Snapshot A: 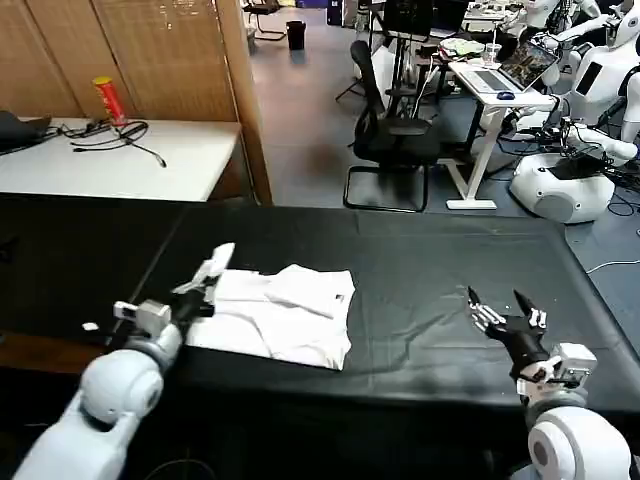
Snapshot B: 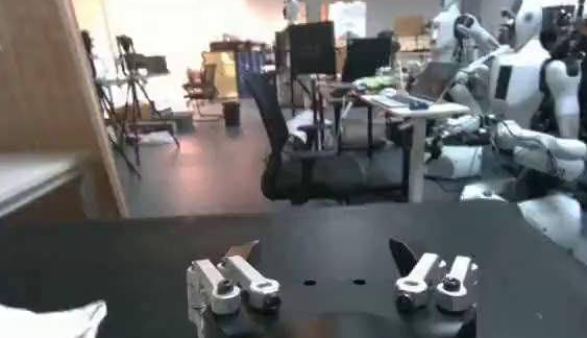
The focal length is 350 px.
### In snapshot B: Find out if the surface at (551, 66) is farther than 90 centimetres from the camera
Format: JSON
{"value": true}

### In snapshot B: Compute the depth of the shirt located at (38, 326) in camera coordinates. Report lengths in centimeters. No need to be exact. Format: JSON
{"value_cm": 42}

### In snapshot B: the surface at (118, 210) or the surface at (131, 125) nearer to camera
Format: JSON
{"value": "surface at (118, 210)"}

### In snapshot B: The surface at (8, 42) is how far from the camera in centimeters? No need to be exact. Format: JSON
{"value_cm": 134}

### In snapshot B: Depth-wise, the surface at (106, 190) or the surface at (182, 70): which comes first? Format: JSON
{"value": "surface at (106, 190)"}

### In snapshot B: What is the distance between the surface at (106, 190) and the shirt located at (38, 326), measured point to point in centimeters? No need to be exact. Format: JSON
{"value_cm": 99}

